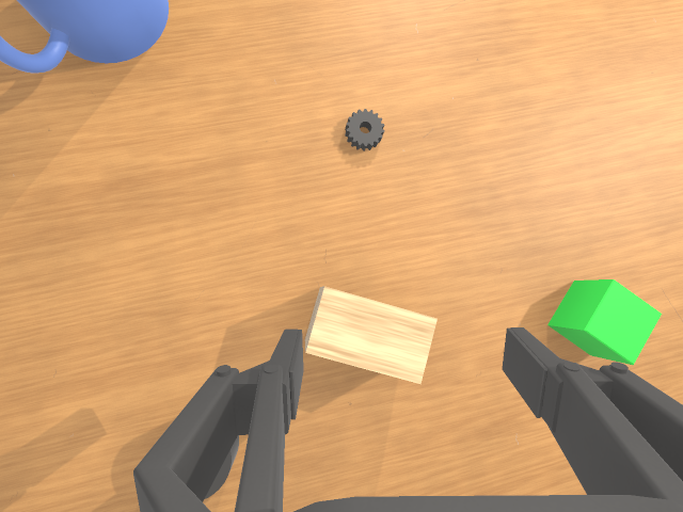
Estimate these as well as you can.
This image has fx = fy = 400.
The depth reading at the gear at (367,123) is 277 mm.
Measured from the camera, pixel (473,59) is 298 mm away.
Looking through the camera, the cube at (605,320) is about 249 mm away.
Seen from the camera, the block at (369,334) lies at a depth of 217 mm.
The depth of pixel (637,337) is 250 mm.
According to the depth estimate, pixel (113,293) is 259 mm from the camera.
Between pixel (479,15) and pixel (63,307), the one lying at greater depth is pixel (479,15).
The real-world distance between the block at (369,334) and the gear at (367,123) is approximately 148 mm.
